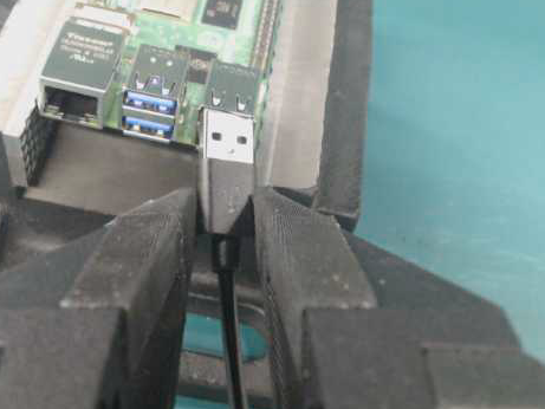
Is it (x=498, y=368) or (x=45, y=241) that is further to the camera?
(x=45, y=241)

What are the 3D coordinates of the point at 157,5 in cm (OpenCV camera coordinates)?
(-3.4, -5.9, 22.6)

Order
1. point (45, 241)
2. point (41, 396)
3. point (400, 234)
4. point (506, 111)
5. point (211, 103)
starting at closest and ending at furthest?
point (41, 396) → point (211, 103) → point (45, 241) → point (400, 234) → point (506, 111)

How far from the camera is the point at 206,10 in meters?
0.232

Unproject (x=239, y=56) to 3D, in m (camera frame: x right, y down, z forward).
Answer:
(-0.010, -0.043, 0.223)

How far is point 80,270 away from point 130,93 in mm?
93

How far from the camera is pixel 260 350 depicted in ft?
0.745

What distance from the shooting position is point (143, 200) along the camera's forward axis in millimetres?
216

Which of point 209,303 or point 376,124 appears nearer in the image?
point 209,303

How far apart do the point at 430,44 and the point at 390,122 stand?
0.189 feet

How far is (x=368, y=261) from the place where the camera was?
105 millimetres

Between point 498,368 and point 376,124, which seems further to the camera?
point 376,124

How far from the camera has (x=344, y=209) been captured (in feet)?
0.667

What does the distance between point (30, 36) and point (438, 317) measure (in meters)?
0.163

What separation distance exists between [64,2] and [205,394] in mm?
120

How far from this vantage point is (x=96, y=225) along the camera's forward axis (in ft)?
0.706

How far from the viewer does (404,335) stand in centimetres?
8.3

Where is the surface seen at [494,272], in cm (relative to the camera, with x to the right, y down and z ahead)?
(7.6, 2.3, 26.6)

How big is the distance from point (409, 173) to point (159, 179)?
11.0 centimetres

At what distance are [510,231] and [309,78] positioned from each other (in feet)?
0.343

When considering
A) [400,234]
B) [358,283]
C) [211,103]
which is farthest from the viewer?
[400,234]

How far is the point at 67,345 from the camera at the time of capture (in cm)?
7.8

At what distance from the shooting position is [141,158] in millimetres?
225
